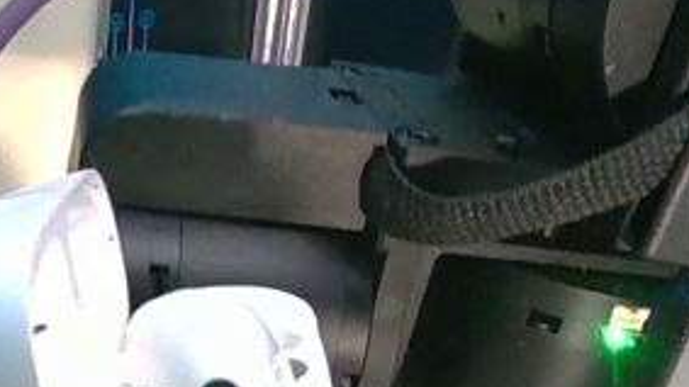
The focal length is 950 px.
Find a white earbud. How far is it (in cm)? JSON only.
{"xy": [205, 366], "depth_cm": 7.5}
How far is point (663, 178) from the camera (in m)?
0.139
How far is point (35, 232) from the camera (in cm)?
7.6
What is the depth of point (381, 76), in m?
0.187
